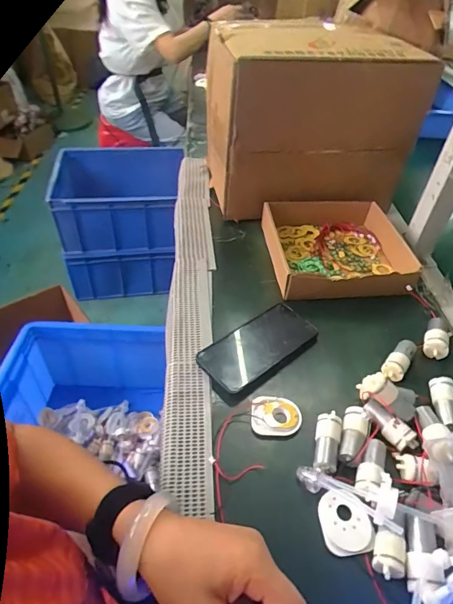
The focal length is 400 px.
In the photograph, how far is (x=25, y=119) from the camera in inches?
87.32

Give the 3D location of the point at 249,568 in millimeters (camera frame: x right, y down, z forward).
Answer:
(15, 172, 259)

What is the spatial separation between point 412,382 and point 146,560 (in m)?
0.42

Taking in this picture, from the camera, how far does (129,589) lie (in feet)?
0.95

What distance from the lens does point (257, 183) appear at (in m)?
0.73

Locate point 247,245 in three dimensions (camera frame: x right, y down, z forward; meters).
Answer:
(0.037, -0.101, 0.712)

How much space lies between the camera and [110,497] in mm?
310

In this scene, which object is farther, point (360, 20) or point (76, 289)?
point (76, 289)

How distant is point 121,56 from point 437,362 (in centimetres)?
153.8

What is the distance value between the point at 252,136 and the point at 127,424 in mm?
696

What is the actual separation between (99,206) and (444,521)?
4.140ft

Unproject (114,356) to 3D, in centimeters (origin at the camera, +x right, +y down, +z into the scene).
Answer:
(-27.4, 13.4, 98.7)

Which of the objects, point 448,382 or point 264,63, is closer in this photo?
point 448,382

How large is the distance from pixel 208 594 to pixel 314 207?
0.62 meters

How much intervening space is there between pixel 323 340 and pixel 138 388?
2.101ft

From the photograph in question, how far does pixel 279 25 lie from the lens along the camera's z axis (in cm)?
70.3

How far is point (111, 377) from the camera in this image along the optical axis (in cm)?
103.8

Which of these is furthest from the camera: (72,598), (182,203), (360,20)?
(360,20)

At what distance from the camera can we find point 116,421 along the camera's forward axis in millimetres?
958

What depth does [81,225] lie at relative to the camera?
138.6 centimetres

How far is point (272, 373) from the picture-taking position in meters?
0.52

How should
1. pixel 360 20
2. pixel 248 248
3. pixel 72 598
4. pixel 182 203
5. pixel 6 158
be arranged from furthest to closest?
pixel 6 158, pixel 360 20, pixel 182 203, pixel 248 248, pixel 72 598

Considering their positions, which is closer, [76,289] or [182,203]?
[182,203]
